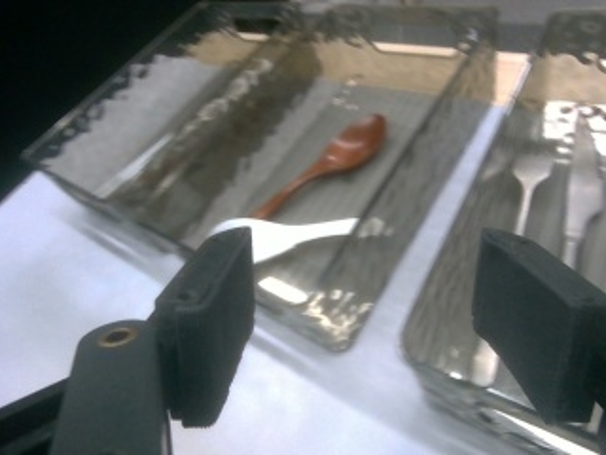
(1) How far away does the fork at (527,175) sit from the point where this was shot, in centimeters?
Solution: 28.3
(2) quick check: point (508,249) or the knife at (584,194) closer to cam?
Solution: point (508,249)
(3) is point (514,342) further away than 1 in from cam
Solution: Yep.
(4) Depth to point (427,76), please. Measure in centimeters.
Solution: 36.6
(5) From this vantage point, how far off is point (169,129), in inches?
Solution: 18.9
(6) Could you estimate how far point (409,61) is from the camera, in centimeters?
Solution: 36.9
